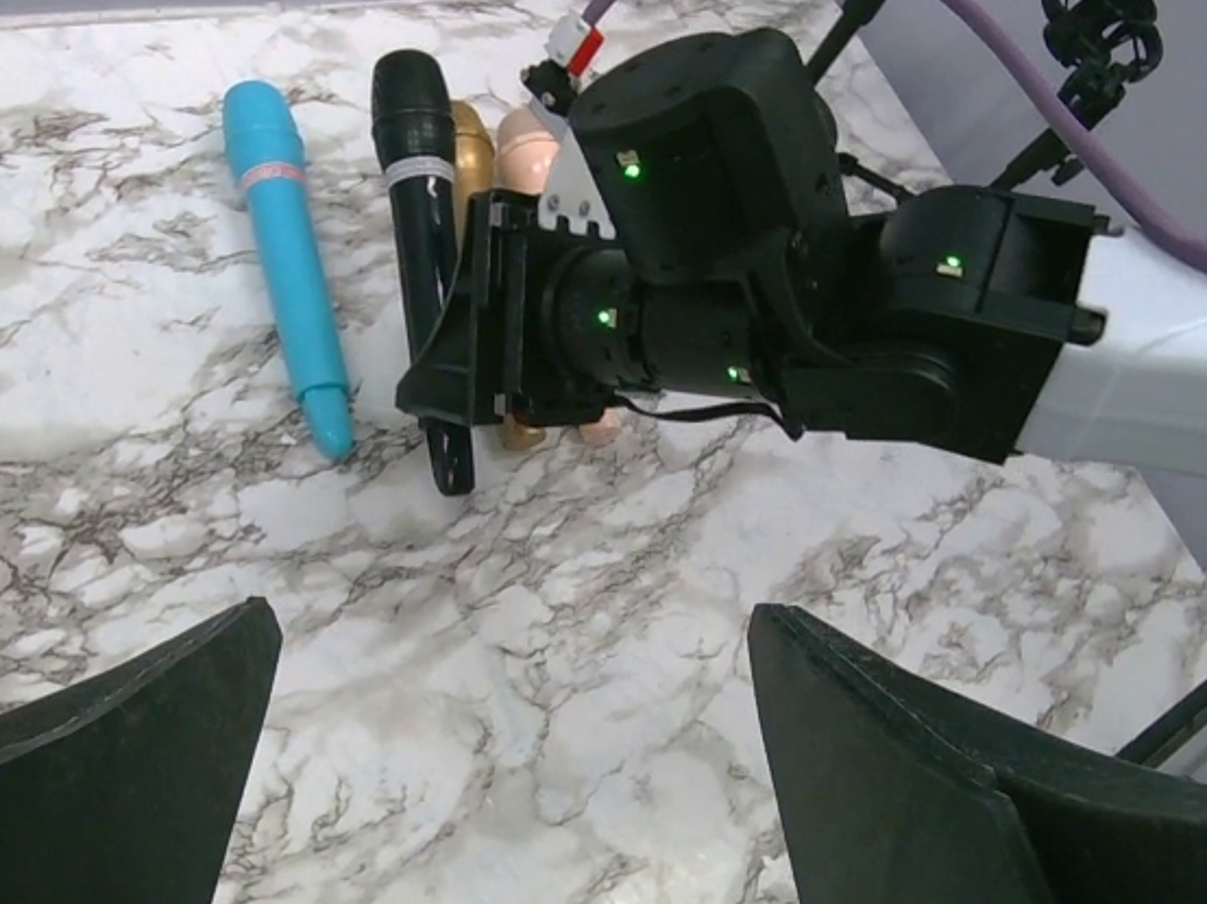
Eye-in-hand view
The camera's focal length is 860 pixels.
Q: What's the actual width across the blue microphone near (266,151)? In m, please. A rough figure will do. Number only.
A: 0.03
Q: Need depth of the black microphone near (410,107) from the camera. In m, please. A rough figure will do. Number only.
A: 0.43
